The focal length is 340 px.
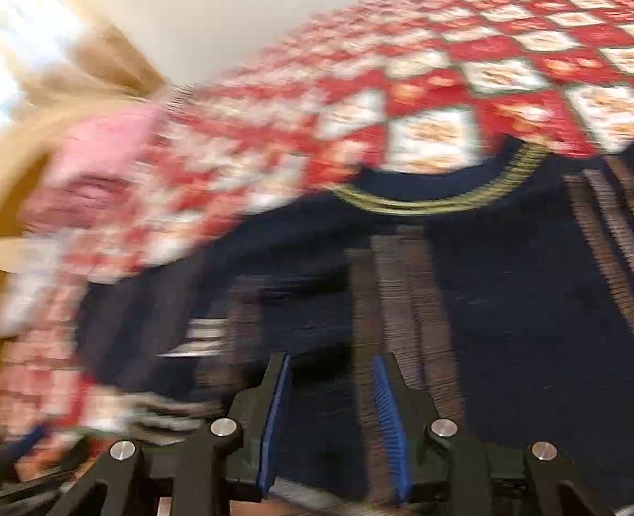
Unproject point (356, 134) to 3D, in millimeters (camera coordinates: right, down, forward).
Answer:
(40, -128, 337)

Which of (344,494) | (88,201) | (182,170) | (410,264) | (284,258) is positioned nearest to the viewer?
(344,494)

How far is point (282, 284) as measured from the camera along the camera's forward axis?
0.22 meters

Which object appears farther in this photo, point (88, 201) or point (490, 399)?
point (88, 201)

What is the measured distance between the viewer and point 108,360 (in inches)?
12.63

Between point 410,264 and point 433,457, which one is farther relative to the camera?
point 410,264

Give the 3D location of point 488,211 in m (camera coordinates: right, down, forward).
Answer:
(0.093, -0.026, 0.167)

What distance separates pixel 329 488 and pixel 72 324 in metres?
0.53

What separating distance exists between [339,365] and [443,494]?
110mm

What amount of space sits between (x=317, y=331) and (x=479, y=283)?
8.9 cm

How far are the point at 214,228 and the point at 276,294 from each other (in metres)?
0.19

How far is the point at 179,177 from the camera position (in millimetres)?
575

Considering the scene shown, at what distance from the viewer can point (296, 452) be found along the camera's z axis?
0.15 m

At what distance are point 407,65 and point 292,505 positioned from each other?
0.48 metres

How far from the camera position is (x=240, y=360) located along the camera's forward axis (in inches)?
8.04

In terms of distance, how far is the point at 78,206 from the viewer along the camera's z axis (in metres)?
0.92

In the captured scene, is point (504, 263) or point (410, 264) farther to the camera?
point (410, 264)

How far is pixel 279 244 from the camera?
0.24 meters

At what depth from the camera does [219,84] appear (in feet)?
3.49

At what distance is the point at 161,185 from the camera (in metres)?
0.61

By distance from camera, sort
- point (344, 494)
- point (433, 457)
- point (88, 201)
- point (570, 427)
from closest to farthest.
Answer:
point (433, 457), point (570, 427), point (344, 494), point (88, 201)

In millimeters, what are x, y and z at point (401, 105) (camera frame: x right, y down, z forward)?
(89, -164, 331)

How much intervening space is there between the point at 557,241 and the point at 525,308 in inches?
1.61
